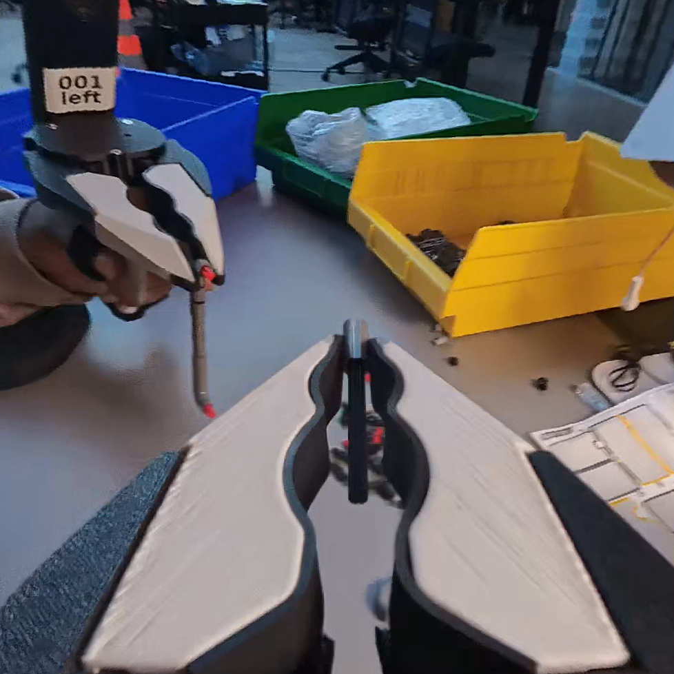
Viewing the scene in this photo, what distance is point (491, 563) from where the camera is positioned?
0.071 m

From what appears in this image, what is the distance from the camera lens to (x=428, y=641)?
6.7cm

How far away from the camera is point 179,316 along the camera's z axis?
0.475 meters

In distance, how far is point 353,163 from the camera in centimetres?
62.8

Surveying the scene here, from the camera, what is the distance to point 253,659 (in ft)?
0.208

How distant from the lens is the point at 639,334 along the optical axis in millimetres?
486

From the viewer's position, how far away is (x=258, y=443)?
9.6 centimetres

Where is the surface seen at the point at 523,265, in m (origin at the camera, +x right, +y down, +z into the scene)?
(0.149, -0.053, 0.439)

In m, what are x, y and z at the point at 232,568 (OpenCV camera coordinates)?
(-0.014, 0.031, 0.072)

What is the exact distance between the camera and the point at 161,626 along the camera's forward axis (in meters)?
0.065

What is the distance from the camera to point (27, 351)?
1.311 feet

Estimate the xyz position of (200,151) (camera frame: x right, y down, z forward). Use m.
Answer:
(-0.142, -0.191, 0.626)
